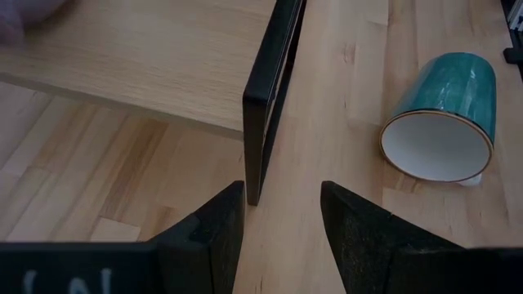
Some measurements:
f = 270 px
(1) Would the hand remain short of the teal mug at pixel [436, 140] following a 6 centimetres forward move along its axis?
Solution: yes
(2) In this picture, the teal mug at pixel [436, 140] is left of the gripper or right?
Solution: right
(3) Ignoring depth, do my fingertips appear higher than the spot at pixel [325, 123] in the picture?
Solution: no
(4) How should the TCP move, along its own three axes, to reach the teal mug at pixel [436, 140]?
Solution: right by 15.6 centimetres, down by 2.2 centimetres, forward by 14.4 centimetres
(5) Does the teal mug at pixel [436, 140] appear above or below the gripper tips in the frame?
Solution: above
